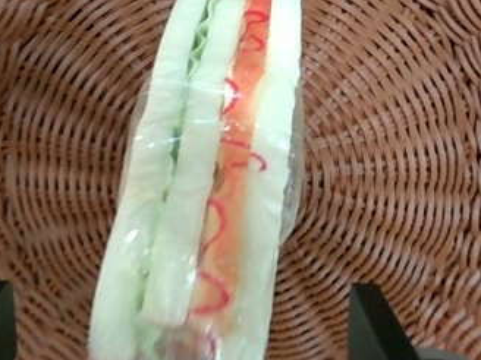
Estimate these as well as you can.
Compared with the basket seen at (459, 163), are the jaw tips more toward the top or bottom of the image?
bottom

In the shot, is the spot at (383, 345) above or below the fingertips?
below

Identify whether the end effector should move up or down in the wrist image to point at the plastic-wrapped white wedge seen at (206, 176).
up

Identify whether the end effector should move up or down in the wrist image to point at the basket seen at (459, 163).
up

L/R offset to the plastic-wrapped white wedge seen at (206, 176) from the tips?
right: 0.5 cm

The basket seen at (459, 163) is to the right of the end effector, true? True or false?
true

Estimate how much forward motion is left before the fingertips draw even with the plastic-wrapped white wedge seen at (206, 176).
about 1.2 cm

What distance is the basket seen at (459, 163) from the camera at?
about 25.3 cm

